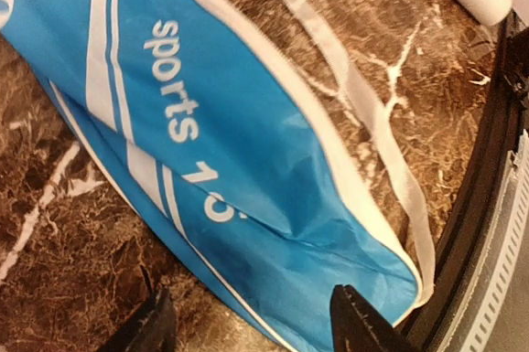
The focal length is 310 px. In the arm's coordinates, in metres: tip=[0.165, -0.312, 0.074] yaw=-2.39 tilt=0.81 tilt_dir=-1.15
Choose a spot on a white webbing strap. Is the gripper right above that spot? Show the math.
White webbing strap: pixel (355, 90)
Where the gripper would land: (215, 283)
Error right in the picture ≈ 0.104 m
Error up in the picture ≈ 0.125 m
Picture right, in the arm's axes = (cos(yaw), sin(yaw)) = (cos(-2.39), sin(-2.39)) = (-0.731, -0.683)
Picture up, in the arm's axes = (-sin(yaw), cos(yaw)) = (0.683, -0.731)
Move = error right × picture right + error up × picture up = 0.104 × (-0.731, -0.683) + 0.125 × (0.683, -0.731) = (0.009, -0.162) m
Target = tip + move = (0.165, -0.312) + (0.009, -0.162) = (0.174, -0.474) m
Length of the move = √(0.009² + (-0.162)²) = 0.162 m
Lined up (within 0.02 m)? 0.162 ≥ 0.02, so no
